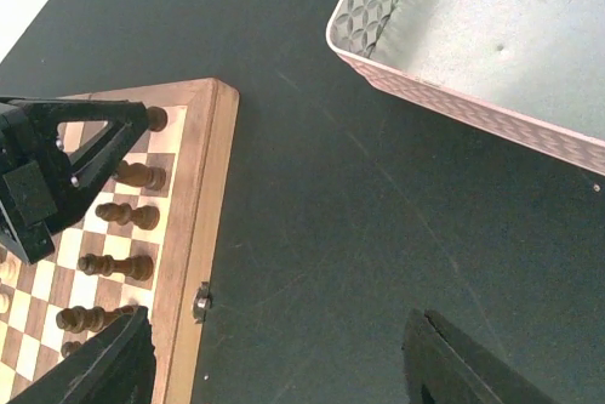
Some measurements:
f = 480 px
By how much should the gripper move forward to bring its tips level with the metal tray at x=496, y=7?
0.175 metres
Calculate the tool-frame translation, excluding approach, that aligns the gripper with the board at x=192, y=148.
0.054 metres left and 0.050 metres down
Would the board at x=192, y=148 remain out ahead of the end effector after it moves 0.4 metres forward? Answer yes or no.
no
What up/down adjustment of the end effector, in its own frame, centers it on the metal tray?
0.044 metres up
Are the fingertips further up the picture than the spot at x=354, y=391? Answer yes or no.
yes
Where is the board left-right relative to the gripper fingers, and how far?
0.054 metres left
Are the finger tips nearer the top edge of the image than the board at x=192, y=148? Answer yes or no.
no
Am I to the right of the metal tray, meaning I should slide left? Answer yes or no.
no
